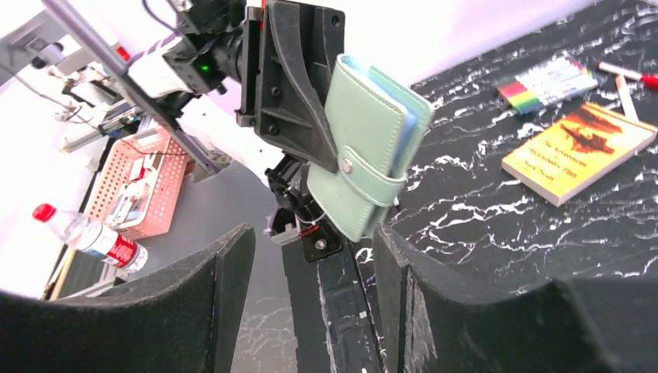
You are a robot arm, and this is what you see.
- Please estimate how far the orange booklet at (588,143) lies from the card holder at (378,113).
- 19.0 in.
- I'd like the distance from the camera to the orange booklet.
- 19.7 in.
- How long is the orange booklet please?
- 7.1 in.
